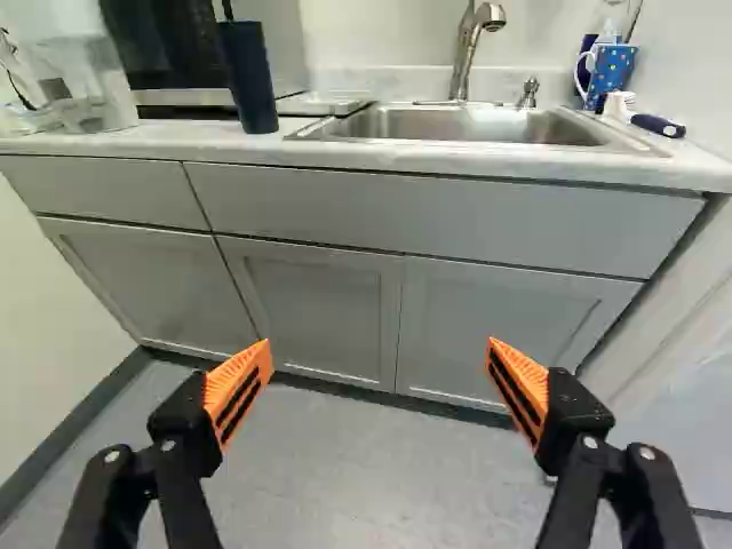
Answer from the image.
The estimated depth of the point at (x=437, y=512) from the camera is 73 centimetres.
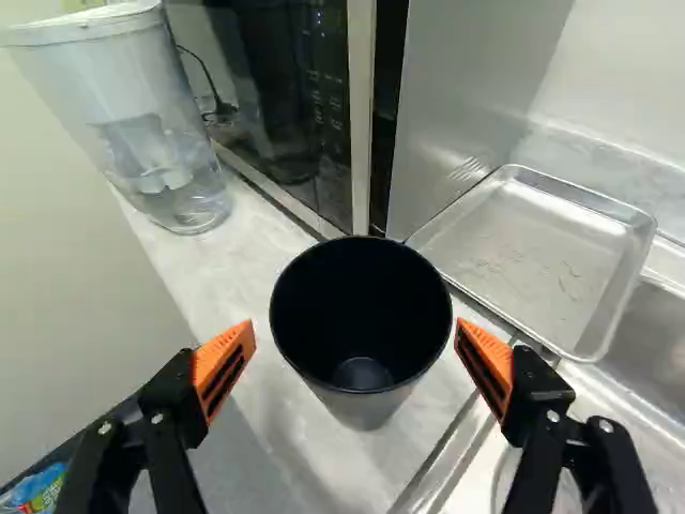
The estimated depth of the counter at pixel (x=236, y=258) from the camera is 37 centimetres.
